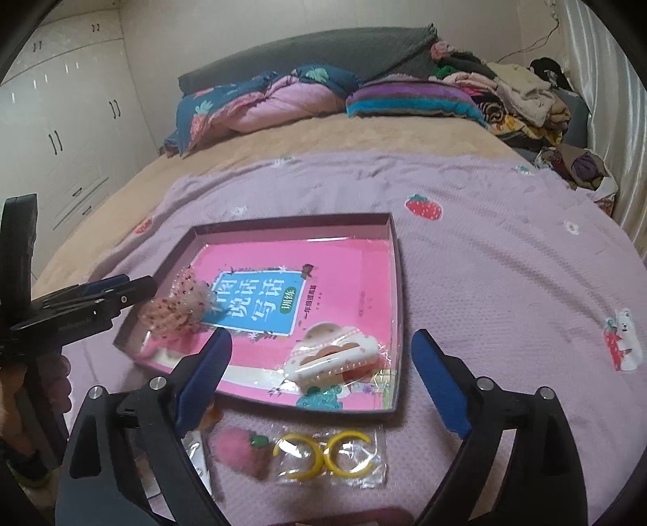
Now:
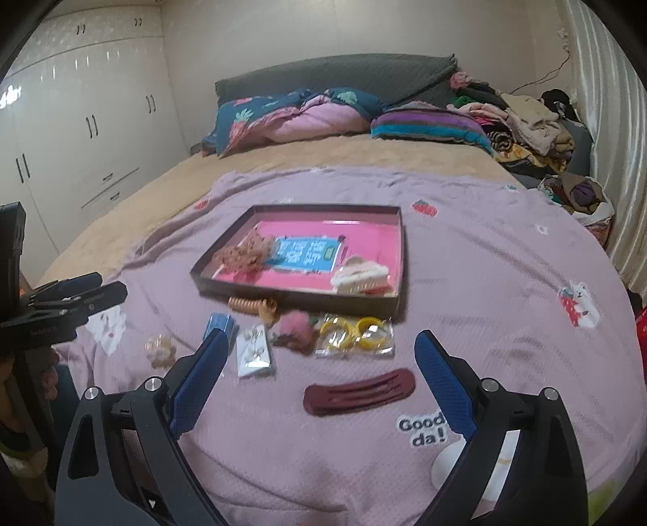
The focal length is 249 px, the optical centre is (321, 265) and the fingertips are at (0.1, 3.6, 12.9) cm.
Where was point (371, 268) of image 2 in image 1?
[349, 341]
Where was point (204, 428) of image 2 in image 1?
out of view
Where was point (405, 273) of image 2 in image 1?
[404, 329]
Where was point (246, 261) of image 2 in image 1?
[175, 324]
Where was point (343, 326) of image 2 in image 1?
[311, 442]
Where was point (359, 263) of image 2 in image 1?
[330, 332]
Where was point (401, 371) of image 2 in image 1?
[395, 509]
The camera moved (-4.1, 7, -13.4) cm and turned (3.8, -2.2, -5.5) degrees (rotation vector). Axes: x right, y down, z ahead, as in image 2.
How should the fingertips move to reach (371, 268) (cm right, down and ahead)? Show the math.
Match in image 1: (349, 341)
Lens distortion: small
Without the rotation = (349, 341) rotated by (-3.8, 2.2, 5.5) degrees = (351, 363)
Shift in y = 363 - 268 = 95 px
Pixels from centre = 363 - 265 = 98 px
Depth = (focal length * move down - pixels from centre * move ahead) / shift = (249 * 7 - 98 * (-13.4)) / 95 = (1743 - (-1313.2)) / 95 = 3056.2 / 95 = 32.2 cm
Right of the camera ~ 6.6 cm
Down from the camera ~ 0.3 cm
Offset = (right, down, depth) - fingertips = (6.6, 0.3, 32.2) - (0.1, 3.6, 12.9) = (6.5, -3.3, 19.3) cm
Between the fingers? no
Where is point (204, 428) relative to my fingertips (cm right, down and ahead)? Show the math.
Match in image 1: out of view, so can't triangulate
Estimated depth ~ 19.1 cm
Right of the camera ~ -11.8 cm
Down from the camera ~ 16.5 cm
Offset = (right, down, depth) - fingertips = (-11.8, 16.5, 19.1) - (0.1, 3.6, 12.9) = (-11.9, 12.9, 6.2) cm
Between the fingers? no
